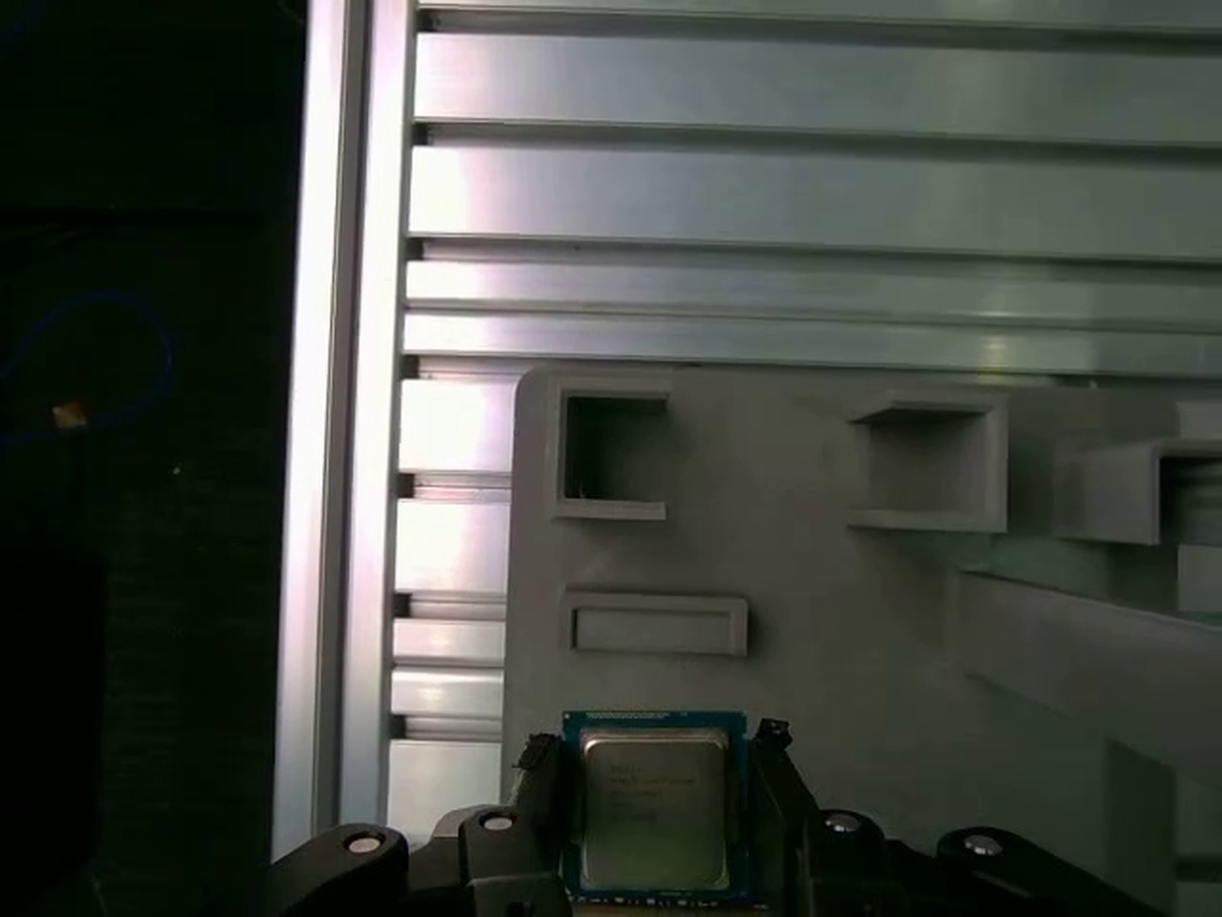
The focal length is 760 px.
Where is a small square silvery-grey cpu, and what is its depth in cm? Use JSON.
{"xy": [655, 782], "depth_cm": 14.0}
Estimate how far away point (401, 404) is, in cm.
25.5
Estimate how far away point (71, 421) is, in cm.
111.7
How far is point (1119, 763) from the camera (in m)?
0.243
